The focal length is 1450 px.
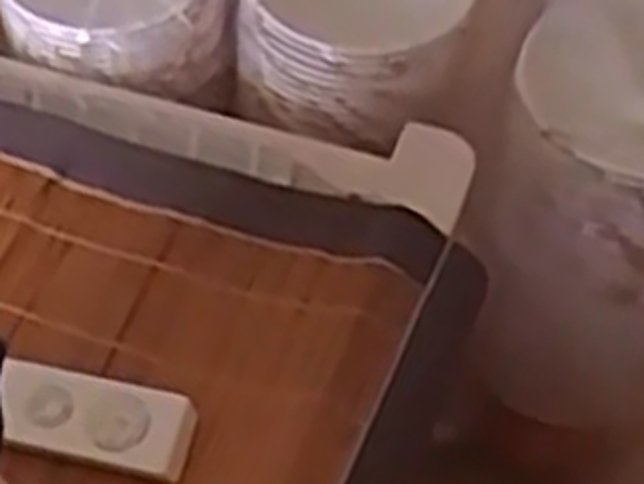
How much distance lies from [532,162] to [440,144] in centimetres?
6.6

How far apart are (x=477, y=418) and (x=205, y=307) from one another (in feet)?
1.334

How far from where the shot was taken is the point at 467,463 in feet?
3.866

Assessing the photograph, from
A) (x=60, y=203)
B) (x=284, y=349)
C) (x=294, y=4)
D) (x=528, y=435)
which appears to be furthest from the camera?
(x=528, y=435)

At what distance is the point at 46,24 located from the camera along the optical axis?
100.4cm

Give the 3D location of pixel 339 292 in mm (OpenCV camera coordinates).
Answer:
(10, 29, 823)

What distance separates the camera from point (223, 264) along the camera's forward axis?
858 millimetres

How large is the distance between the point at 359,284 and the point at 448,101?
244 millimetres

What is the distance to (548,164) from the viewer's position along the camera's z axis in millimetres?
951

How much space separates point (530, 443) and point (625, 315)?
18.5cm

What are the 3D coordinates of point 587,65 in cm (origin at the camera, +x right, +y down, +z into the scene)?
(17.1, -11.4, 97.1)

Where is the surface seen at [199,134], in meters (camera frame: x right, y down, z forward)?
(-0.080, -0.070, 0.948)

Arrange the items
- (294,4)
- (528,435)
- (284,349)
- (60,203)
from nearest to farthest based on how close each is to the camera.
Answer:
(284,349) < (60,203) < (294,4) < (528,435)

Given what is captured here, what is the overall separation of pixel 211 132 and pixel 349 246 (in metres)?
0.149

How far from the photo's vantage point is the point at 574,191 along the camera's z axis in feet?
3.084

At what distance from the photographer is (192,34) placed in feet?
3.325

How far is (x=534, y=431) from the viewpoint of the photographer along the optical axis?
116.6 cm

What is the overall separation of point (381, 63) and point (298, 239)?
0.174 m

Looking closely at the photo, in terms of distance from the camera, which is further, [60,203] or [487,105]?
[487,105]

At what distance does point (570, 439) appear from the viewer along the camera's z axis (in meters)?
1.179

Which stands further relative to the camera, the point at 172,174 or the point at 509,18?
the point at 509,18

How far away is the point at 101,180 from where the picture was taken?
90.7 centimetres

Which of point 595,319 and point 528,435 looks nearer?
point 595,319
